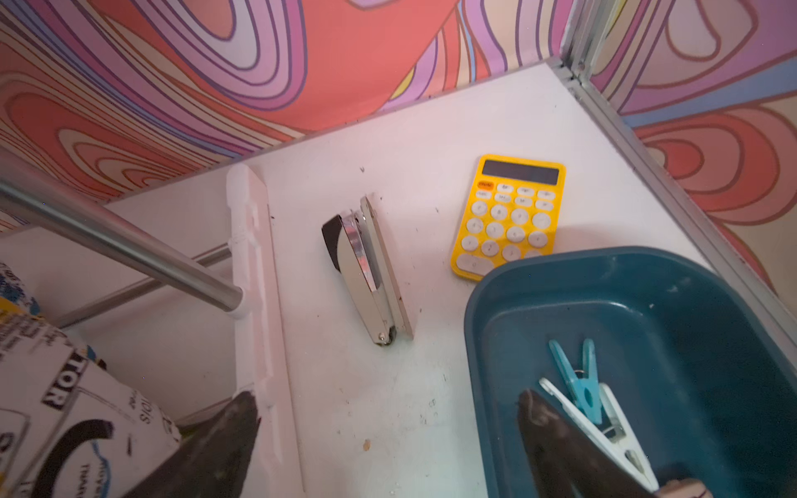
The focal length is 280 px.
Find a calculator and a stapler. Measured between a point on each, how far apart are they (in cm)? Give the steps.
Calculator: at (507, 225), depth ~ 28.1 cm
Stapler: at (353, 237), depth ~ 29.9 cm
Difference across the image ~ 15.8 cm
Depth difference = 29.9 - 28.1 = 1.8 cm
Distance = sqrt(difference across the image**2 + depth difference**2) = sqrt(15.8**2 + 1.8**2) = 15.9 cm
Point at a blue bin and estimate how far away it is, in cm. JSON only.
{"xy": [695, 370], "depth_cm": 19.6}
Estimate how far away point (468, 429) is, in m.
0.223
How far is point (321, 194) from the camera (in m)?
0.374
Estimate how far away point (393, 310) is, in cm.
24.9
